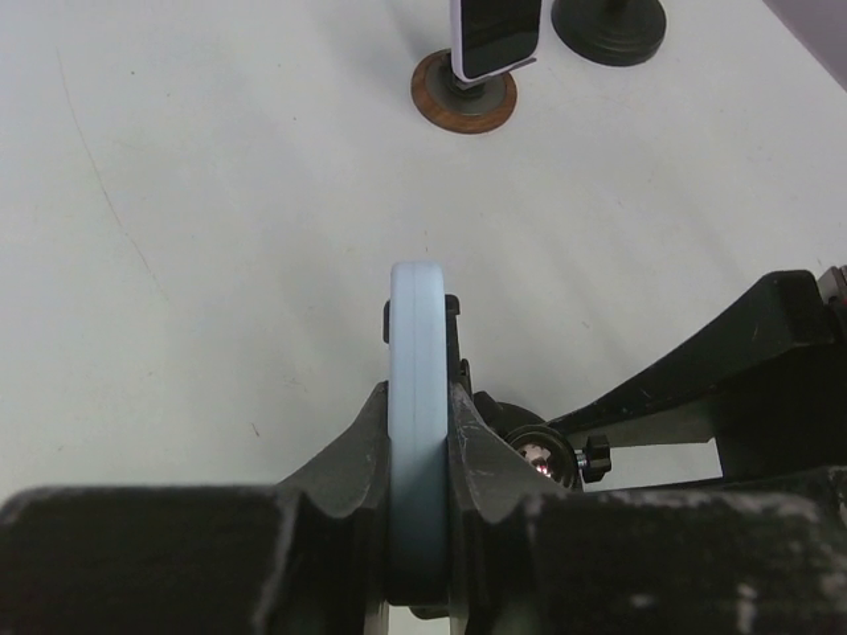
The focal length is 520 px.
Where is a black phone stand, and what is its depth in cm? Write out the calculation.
Pixel: (610, 32)
Opposite edges: (557, 33), (665, 33)
Size in the image = 665 − 557 = 108 px
True size ≈ 10.4 cm
Depth = focal length × true size / size in the image = 520 × 10.4 / 108 = 50.1 cm
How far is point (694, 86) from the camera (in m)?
0.490
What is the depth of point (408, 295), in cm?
11.7
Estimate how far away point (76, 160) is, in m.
0.390
